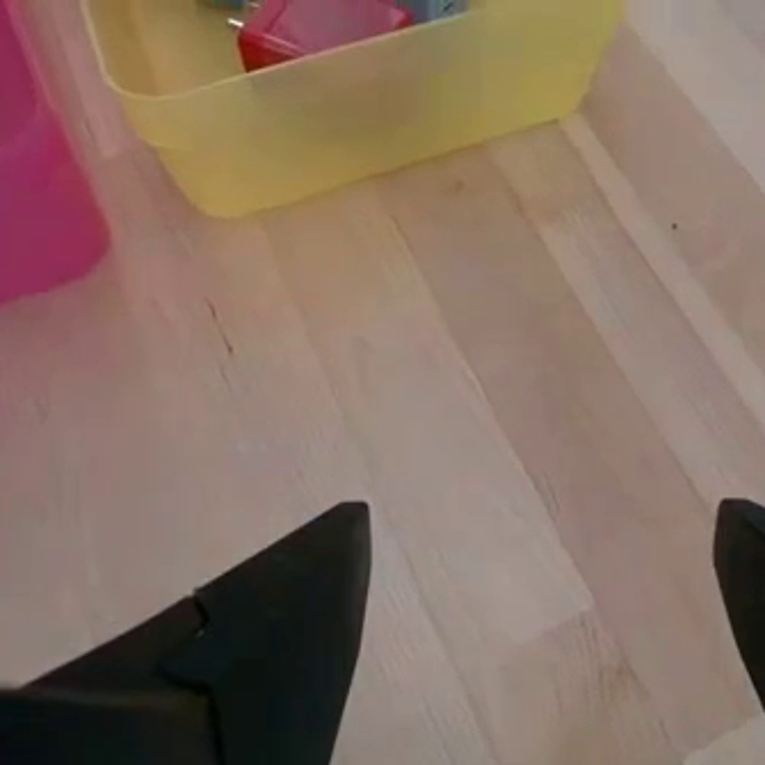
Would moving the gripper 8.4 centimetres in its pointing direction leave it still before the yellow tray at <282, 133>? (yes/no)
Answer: Yes
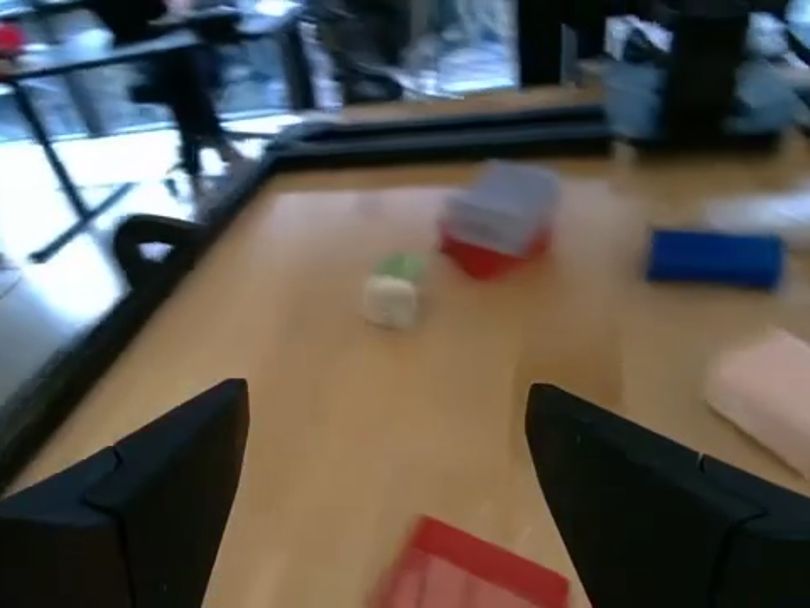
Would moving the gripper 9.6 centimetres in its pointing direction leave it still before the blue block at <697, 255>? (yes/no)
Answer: Yes
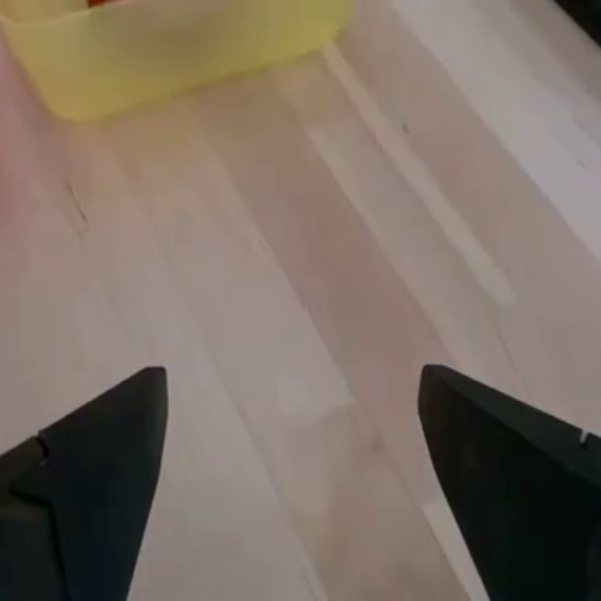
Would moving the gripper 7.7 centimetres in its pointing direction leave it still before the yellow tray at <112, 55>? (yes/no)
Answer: Yes
